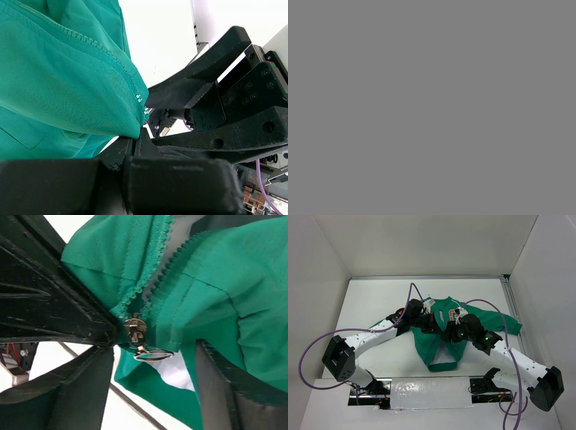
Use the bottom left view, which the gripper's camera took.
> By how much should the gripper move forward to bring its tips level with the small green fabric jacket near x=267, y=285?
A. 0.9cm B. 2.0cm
B.
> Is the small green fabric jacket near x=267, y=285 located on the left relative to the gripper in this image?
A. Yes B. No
B.
